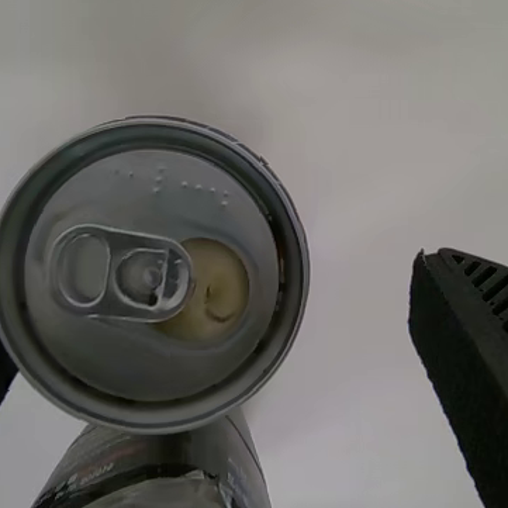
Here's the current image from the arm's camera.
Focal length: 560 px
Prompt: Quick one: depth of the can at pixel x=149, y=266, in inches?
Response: 3.7

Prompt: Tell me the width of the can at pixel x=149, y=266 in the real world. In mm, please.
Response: 54

